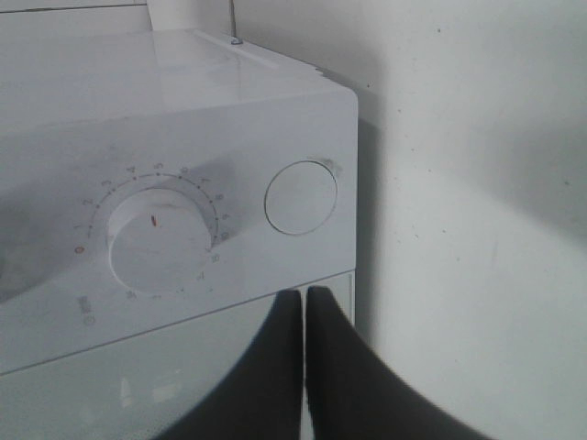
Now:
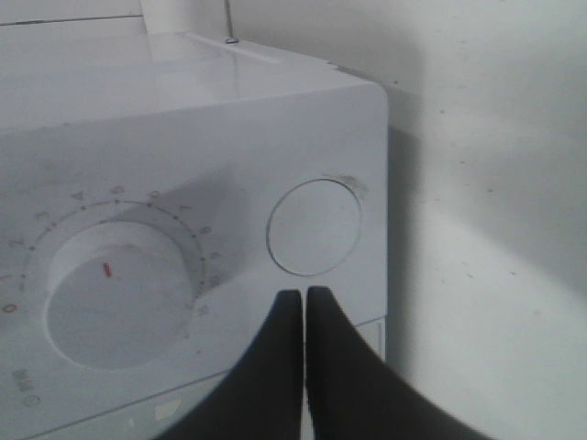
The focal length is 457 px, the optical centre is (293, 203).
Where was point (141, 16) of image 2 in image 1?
[145, 4]
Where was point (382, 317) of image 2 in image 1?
[353, 270]
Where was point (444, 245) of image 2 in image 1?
[400, 213]
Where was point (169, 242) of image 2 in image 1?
[194, 204]
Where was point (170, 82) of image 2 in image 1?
[191, 84]
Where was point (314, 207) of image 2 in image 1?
[300, 182]
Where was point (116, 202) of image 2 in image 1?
[158, 174]
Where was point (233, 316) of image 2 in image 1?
[238, 264]
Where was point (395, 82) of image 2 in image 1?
[366, 86]
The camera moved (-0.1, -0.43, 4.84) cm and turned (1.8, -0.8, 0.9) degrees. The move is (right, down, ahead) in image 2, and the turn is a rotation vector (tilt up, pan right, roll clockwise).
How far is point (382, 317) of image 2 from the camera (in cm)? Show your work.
Same point in image 1: (353, 270)
Lens distortion: small
Without the rotation = (353, 270) rotated by (-1.8, 0.8, -0.9) degrees = (361, 284)
Disparity in y = 284 - 317 = -33 px
Pixels from centre = 284 - 203 = 81 px
Depth = (focal length * move down - pixels from centre * move ahead) / disparity = (457 * (-0.43) - 81 * 4.84) / (-33) = (-196.51 - 392.04) / (-33) = -588.55 / (-33) = 17.8 cm
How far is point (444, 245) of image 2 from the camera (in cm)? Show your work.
Same point in image 1: (400, 213)
Lens distortion: small
Without the rotation = (400, 213) rotated by (-1.8, 0.8, -0.9) degrees = (407, 226)
Disparity in x = 407 - 444 = -37 px
Pixels from centre = 407 - 293 = 114 px
Depth = (focal length * move right - pixels from centre * move ahead) / disparity = (457 * (-0.1) - 114 * 4.84) / (-37) = (-45.7 - 551.76) / (-37) = -597.46 / (-37) = 16.1 cm
